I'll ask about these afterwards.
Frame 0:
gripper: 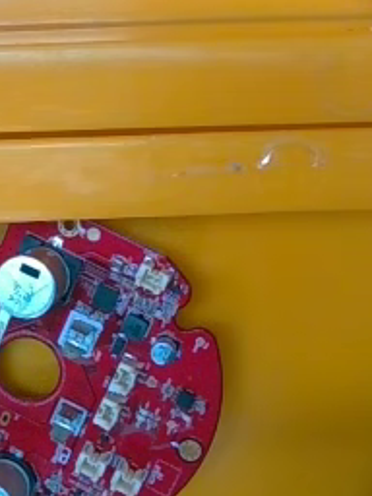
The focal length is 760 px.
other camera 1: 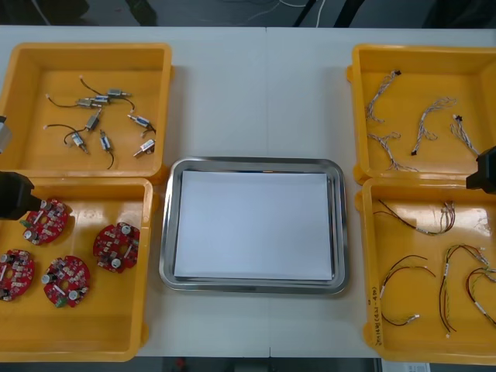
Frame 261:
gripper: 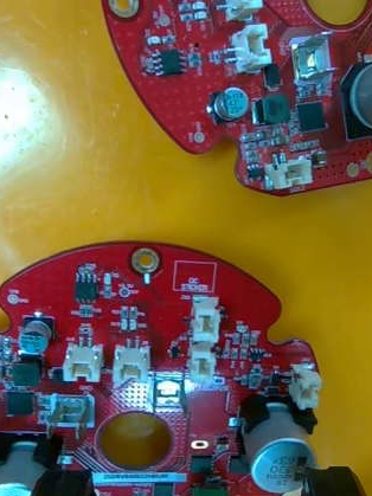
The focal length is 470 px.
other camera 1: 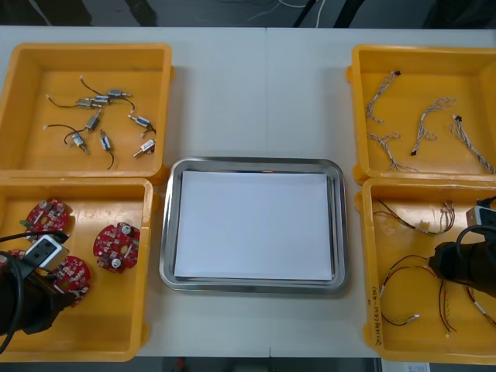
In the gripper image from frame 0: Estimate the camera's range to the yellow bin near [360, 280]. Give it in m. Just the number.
0.211
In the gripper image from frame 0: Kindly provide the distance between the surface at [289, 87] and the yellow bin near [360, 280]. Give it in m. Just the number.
0.088
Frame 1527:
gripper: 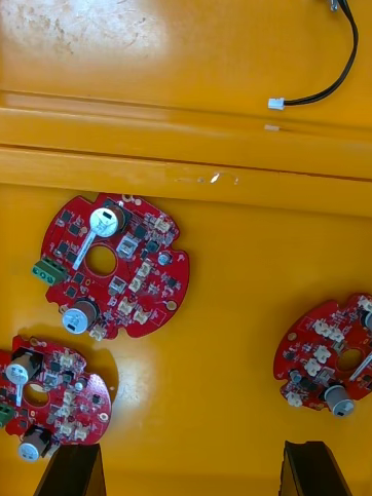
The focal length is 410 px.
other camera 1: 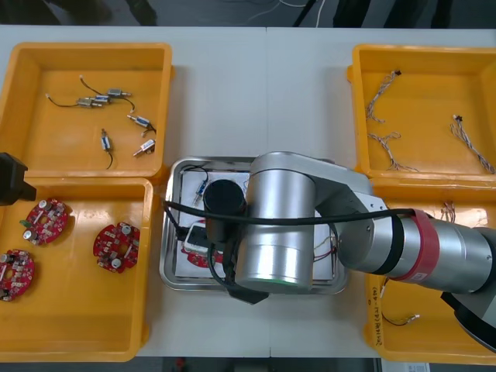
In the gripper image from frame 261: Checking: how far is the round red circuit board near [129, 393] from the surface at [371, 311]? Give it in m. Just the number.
0.069
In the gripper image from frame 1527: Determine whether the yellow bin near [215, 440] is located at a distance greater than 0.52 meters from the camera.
Nope.
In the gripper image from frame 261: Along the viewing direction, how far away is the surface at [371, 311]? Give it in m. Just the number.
0.128
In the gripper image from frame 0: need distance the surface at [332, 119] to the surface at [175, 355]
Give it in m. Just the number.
0.087
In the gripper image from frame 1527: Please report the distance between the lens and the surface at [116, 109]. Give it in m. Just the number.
0.210
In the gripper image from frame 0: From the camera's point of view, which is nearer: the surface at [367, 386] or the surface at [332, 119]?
surface at [332, 119]
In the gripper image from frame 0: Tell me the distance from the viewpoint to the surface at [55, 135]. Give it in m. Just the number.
0.138
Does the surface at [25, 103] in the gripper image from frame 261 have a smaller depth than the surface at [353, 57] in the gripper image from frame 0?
Yep.
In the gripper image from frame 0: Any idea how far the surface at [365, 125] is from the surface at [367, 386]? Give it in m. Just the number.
0.103
